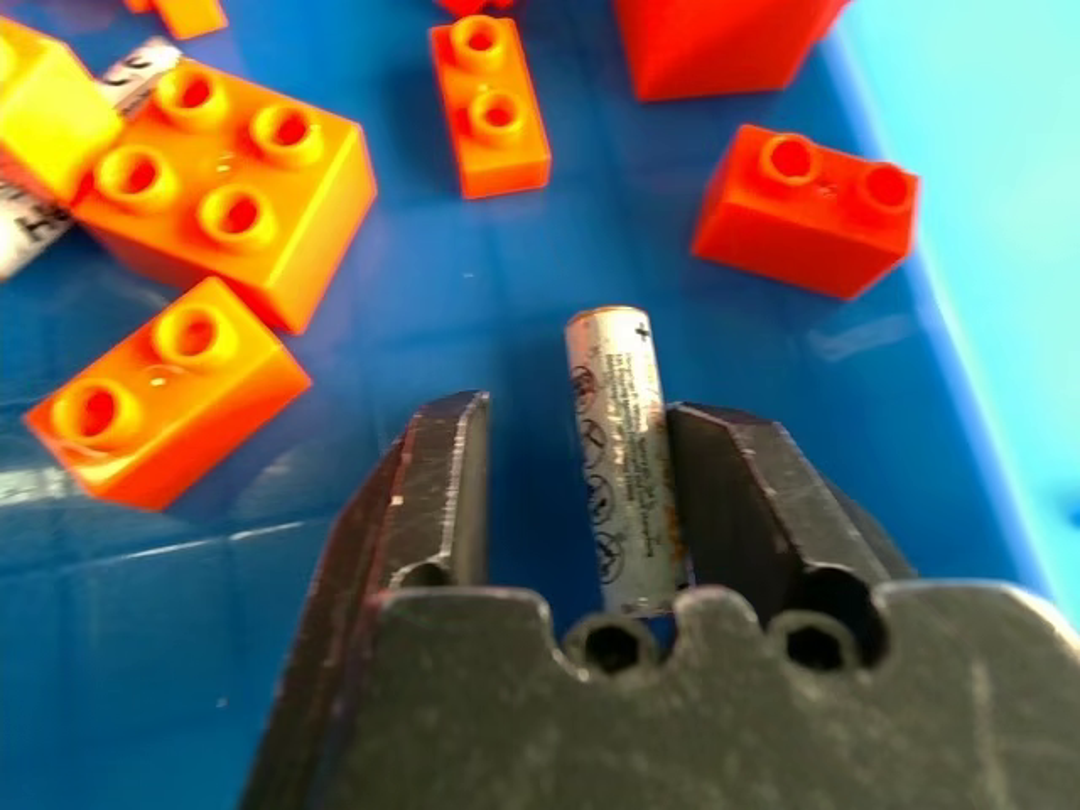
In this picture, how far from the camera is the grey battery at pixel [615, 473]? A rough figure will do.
11 centimeters
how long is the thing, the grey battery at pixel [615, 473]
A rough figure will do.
5 centimeters
